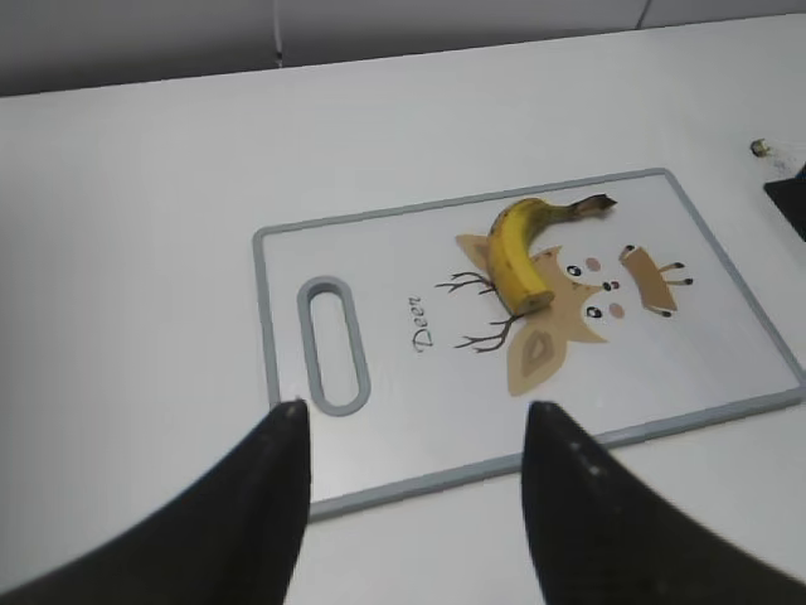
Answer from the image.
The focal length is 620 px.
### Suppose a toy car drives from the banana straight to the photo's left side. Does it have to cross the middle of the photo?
yes

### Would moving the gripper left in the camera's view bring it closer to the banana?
no

